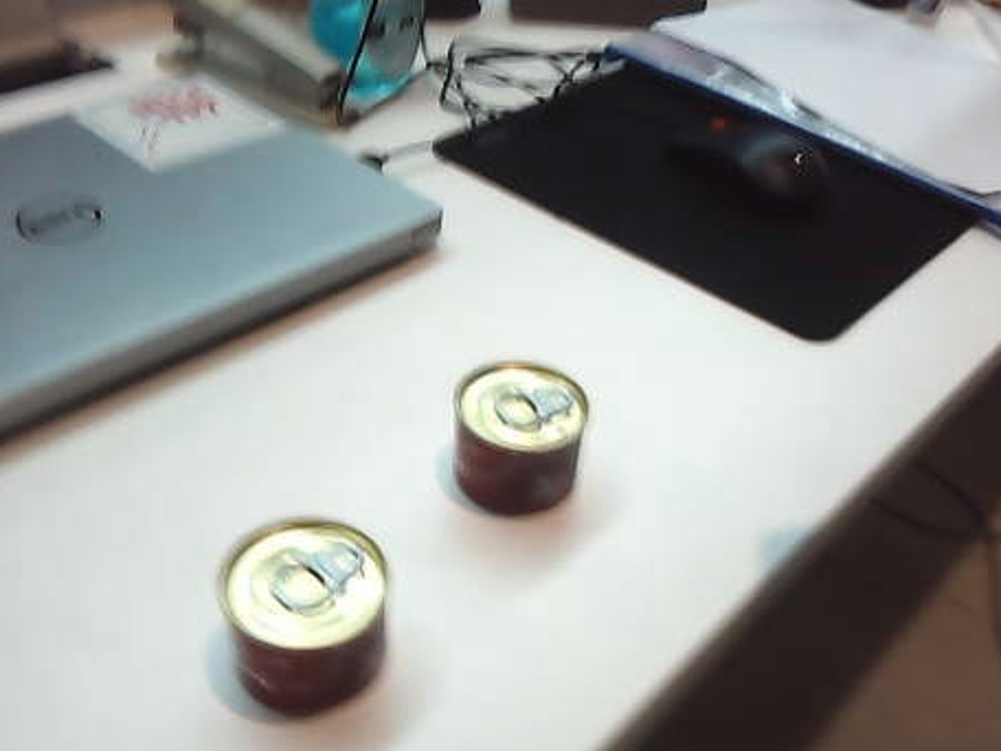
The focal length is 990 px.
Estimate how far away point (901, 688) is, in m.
1.322
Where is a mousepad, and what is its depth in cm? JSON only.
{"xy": [589, 154], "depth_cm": 63.8}
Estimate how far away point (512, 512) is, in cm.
39.9
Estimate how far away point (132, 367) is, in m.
0.438
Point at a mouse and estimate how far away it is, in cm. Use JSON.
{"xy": [769, 165], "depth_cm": 58.8}
